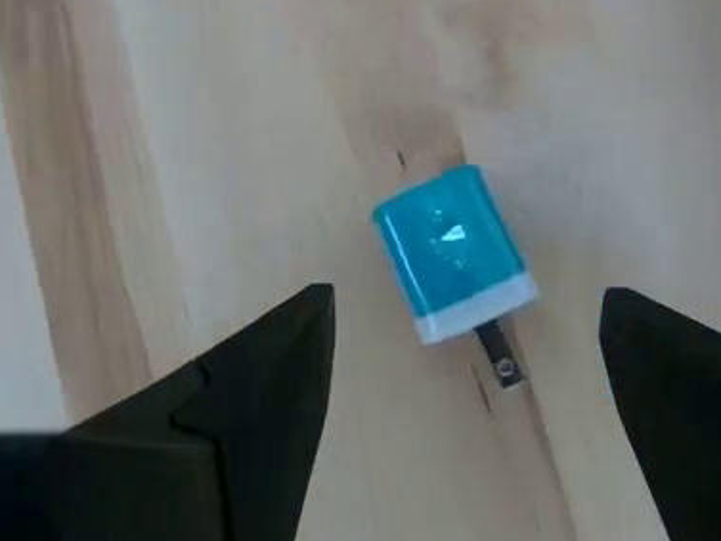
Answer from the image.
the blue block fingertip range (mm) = 23
